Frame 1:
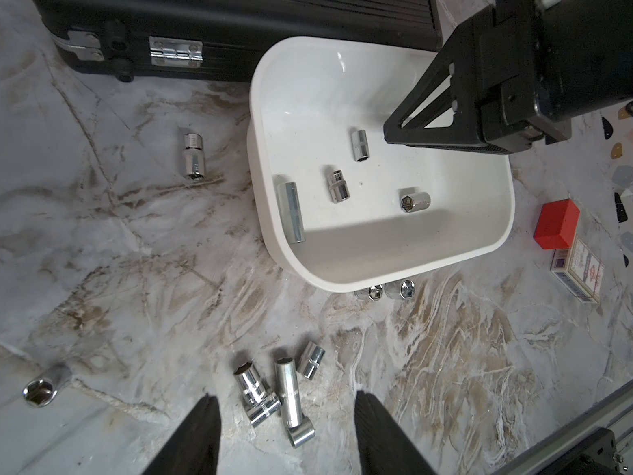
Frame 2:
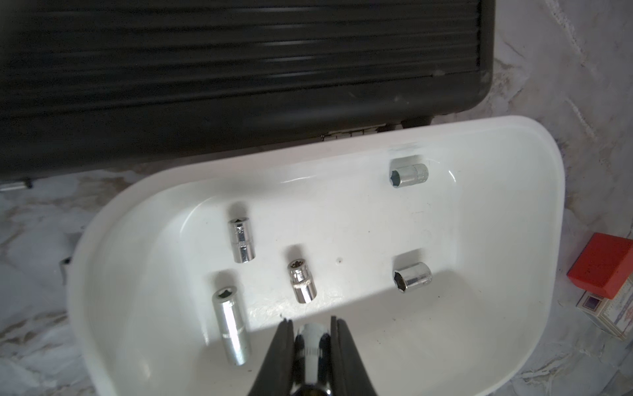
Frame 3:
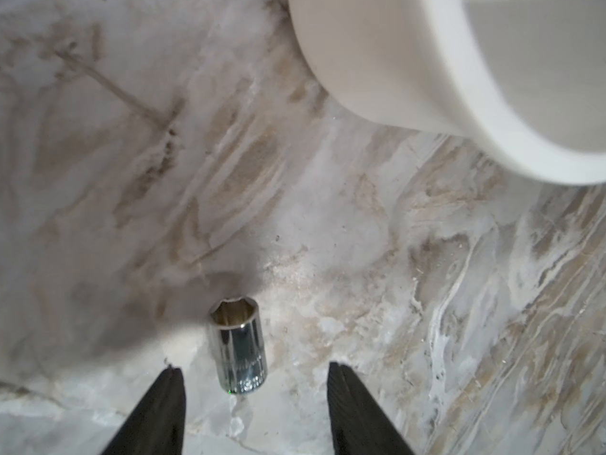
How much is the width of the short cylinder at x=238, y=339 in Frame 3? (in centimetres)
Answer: 1.8 centimeters
